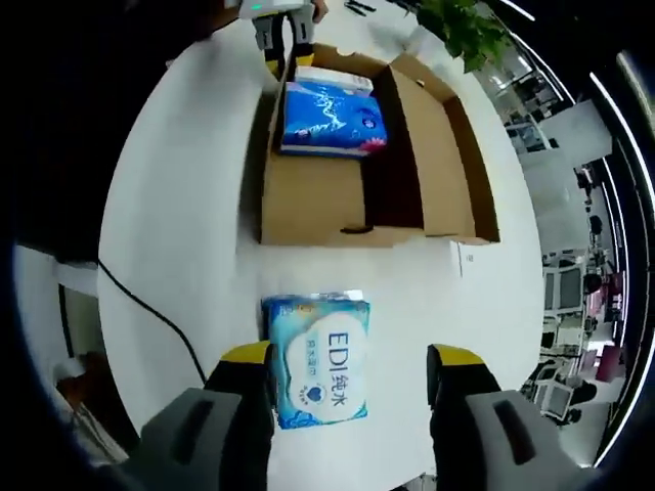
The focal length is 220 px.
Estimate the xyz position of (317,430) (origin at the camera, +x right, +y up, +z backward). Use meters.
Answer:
(-0.033, -0.241, -0.212)

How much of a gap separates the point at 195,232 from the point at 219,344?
0.421 feet

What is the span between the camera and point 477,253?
0.376 metres

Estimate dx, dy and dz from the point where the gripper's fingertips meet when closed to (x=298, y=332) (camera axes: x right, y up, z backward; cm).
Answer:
(-4.9, -1.6, -4.4)

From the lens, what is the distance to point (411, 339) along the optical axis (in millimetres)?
284

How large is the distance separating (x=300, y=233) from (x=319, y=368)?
0.120 meters

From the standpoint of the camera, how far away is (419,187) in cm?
21.4

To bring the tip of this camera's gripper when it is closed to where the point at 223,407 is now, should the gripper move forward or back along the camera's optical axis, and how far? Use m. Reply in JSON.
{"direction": "back", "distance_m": 0.081}

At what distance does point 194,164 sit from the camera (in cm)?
21.1

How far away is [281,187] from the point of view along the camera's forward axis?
9.76 inches

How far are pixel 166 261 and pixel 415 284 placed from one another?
0.330 metres

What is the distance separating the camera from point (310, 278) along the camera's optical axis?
0.245 metres

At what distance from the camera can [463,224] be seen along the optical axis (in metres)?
0.266

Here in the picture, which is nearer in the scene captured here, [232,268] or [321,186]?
[232,268]

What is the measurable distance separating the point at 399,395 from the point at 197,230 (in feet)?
1.162

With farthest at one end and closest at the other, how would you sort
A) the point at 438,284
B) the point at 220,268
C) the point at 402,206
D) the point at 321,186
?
the point at 438,284 → the point at 321,186 → the point at 402,206 → the point at 220,268

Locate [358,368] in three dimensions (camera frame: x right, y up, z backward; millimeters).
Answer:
(15, -111, -179)

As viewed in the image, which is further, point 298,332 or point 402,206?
point 402,206

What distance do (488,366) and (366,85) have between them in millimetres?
607

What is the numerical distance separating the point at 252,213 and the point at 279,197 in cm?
3.8

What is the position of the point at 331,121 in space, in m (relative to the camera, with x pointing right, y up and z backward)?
(-0.013, 0.151, -0.220)

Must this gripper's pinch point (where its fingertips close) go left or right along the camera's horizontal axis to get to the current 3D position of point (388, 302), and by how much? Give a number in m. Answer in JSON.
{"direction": "right", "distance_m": 0.050}

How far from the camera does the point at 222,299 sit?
205 millimetres

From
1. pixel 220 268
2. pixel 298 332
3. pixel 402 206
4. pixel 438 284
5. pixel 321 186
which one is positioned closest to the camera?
pixel 298 332

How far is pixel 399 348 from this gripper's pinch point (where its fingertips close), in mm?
183

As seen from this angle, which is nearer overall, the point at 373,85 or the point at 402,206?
the point at 402,206

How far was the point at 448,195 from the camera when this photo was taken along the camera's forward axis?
0.251 m
